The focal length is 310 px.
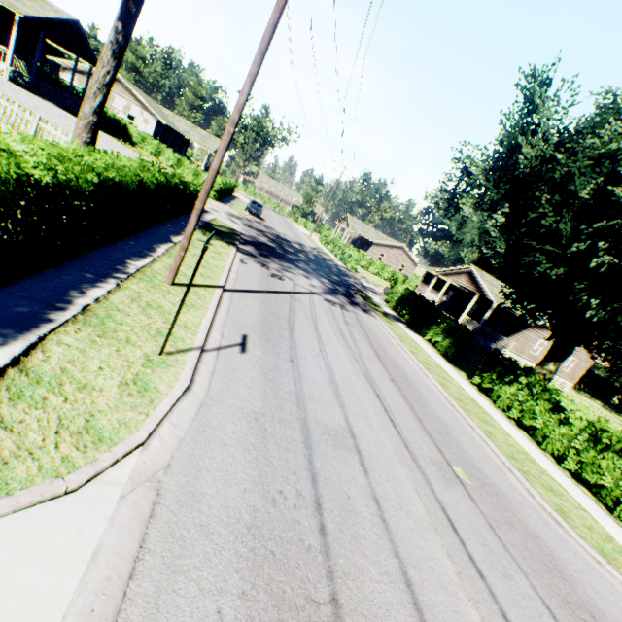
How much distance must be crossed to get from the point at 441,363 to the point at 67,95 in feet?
126

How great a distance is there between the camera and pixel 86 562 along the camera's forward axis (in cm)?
262

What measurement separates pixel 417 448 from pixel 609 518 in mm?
6722

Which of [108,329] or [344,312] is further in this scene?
[344,312]

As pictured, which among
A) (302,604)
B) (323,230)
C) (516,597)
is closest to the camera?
(302,604)

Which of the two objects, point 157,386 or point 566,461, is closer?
point 157,386

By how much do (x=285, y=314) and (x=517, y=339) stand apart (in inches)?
1141

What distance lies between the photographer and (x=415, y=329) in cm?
2159

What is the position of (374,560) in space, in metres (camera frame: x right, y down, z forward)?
(0.82, 3.20, 4.00)

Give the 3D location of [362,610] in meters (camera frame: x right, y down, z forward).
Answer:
(0.55, 3.25, 3.37)

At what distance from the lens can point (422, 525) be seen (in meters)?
4.98

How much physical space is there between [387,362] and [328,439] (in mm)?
6607

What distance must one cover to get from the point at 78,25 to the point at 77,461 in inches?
1483

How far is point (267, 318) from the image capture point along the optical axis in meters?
9.78

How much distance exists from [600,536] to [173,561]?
984 cm

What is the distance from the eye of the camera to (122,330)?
5.49 meters

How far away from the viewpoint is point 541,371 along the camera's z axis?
1409 centimetres

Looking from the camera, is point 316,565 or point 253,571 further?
point 316,565

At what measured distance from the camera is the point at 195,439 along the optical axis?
169 inches

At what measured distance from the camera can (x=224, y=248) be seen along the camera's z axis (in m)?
14.9

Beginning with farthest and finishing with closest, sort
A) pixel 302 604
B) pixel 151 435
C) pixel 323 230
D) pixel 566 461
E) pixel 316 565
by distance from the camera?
pixel 323 230 > pixel 566 461 > pixel 151 435 > pixel 316 565 > pixel 302 604

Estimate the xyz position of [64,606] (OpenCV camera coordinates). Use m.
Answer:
(-1.85, 2.23, 2.34)

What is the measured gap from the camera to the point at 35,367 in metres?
3.96
